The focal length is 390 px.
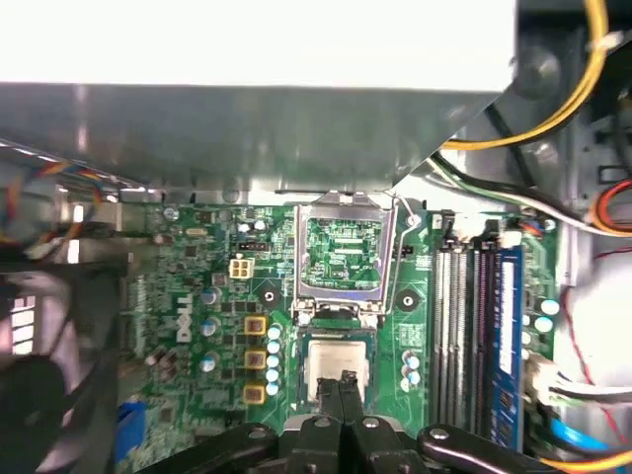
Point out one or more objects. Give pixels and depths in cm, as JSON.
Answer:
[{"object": "cpu", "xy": [339, 357], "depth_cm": 20.7}, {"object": "green motherboard", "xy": [189, 295], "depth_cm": 21.5}]

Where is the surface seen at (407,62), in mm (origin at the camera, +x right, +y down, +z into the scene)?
(17, -33, 72)

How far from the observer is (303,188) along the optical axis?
8.34 inches

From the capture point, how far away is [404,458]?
0.086 m

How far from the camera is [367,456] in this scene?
8.8cm

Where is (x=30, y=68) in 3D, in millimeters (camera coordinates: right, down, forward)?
(-54, -33, 73)

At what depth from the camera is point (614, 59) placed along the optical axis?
0.197m

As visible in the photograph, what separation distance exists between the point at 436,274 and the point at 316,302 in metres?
0.067

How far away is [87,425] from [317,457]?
119 millimetres

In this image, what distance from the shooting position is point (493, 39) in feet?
0.234

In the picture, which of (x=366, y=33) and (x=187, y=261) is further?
(x=187, y=261)

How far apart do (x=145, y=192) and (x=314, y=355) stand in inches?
5.19

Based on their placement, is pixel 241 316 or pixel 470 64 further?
pixel 241 316

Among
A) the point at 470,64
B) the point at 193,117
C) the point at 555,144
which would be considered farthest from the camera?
the point at 555,144

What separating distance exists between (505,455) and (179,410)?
174 millimetres

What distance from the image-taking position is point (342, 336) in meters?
0.208

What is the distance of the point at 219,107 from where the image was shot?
86mm

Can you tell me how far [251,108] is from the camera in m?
0.086
